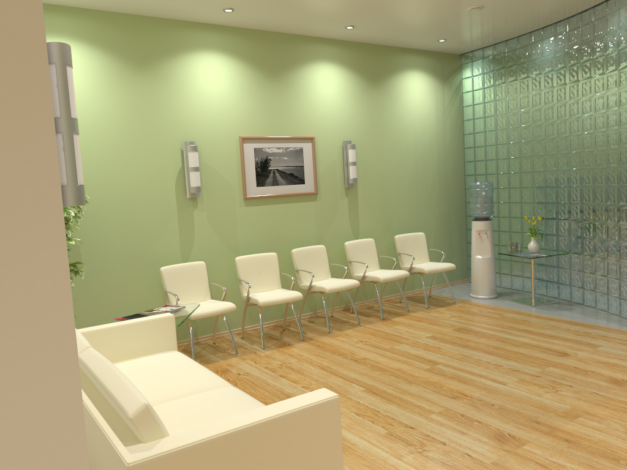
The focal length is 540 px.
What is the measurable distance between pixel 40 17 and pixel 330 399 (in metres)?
1.68

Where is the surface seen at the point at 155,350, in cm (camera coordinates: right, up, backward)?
(-111, -81, -381)

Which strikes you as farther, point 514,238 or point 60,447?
point 514,238

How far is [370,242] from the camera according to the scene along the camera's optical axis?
6887mm

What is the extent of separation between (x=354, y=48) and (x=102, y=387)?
18.5 feet

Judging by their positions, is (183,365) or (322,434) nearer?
(322,434)

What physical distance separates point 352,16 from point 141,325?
3898mm

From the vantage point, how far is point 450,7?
18.5 ft

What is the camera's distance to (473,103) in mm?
7769

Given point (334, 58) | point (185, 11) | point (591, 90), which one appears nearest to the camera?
point (185, 11)

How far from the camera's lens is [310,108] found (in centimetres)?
647

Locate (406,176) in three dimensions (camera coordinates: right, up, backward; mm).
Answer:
(1272, 797, -7396)

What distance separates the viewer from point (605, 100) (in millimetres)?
5827

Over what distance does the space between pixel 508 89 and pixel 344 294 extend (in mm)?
3497

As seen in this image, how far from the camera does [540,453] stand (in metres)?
3.11

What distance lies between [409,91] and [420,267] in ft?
7.94

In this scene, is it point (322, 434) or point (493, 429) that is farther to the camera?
point (493, 429)

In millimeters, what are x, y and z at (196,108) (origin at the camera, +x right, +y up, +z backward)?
(-1226, 1328, -5676)

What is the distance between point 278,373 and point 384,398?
107 cm

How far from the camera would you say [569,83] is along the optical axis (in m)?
6.35

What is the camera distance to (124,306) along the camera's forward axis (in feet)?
17.6

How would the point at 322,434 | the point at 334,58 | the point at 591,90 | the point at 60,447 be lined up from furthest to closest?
the point at 334,58 → the point at 591,90 → the point at 322,434 → the point at 60,447

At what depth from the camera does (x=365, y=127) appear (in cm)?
695
